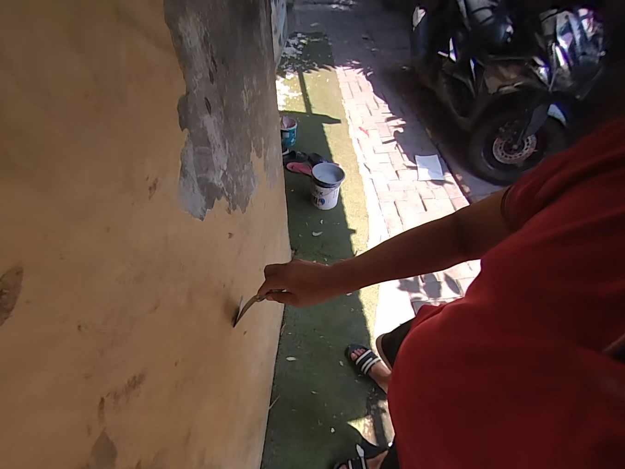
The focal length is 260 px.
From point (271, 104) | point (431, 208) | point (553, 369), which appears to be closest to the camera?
point (553, 369)

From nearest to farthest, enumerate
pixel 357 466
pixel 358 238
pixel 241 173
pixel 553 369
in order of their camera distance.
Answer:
pixel 553 369 → pixel 241 173 → pixel 357 466 → pixel 358 238

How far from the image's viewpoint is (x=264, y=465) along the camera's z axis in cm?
107.3

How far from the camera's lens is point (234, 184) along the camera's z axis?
49.8 centimetres

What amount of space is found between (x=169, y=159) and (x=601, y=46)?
7.933 ft

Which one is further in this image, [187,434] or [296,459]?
[296,459]

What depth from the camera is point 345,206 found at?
187.5 cm

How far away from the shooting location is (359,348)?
52.68 inches

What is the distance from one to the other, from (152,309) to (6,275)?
146mm

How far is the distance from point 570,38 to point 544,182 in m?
2.137

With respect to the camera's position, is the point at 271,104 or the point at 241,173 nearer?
the point at 241,173

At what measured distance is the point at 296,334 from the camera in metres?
1.334

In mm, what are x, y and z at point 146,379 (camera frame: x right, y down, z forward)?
(-177, 154, 282)

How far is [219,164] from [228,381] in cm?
43.5

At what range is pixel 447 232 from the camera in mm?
445

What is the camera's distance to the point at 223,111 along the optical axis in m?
0.420

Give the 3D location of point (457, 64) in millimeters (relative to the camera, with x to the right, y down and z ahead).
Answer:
(1167, -1368, 2129)

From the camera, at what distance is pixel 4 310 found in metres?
0.146

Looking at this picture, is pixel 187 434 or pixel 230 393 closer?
pixel 187 434

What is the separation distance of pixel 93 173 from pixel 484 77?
2566 mm

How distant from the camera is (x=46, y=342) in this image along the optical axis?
17.1 centimetres

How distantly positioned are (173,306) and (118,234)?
0.131m

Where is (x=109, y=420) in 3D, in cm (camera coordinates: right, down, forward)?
(-17.9, 16.4, 23.3)
